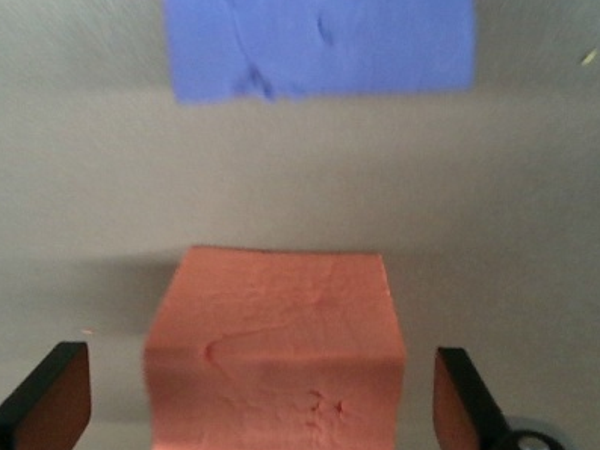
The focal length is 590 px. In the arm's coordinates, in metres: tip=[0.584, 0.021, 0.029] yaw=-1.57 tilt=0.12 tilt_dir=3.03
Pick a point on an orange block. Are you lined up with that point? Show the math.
Orange block: pixel (275, 355)
Spot straight below the gripper: (262, 380)
Offset right in the picture ≈ 0.006 m
Offset up in the picture ≈ 0.021 m
Picture right, in the arm's axes = (cos(yaw), sin(yaw)) = (cos(-1.57), sin(-1.57)) = (0.001, -1.000)
Picture up, in the arm's axes = (-sin(yaw), cos(yaw)) = (1.000, 0.001)
Move = offset right × picture right + offset up × picture up = 0.006 × (0.001, -1.000) + 0.021 × (1.000, 0.001) = (0.021, -0.006) m
Target = tip + move = (0.584, 0.021) + (0.021, -0.006) = (0.605, 0.015) m
Length of the move = √(0.021² + (-0.006)²) = 0.022 m
Lined up (within 0.02 m)? 0.022 ≥ 0.02, so no
